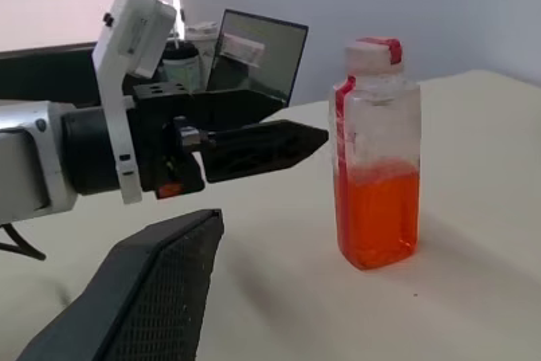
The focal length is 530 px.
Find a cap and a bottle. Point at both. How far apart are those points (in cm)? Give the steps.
Cap: at (372, 55), depth ≈ 34.8 cm
Bottle: at (375, 109), depth ≈ 34.9 cm
Gap across the image ≈ 3.5 cm
Depth gap = 34.9 - 34.8 = 0.1 cm
Straight-line distance = √(gap across the image² + depth gap²) = √(3.5² + 0.1²) = 3.5 cm
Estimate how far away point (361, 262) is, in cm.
38.2
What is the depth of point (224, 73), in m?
1.191
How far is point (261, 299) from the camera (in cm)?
35.6
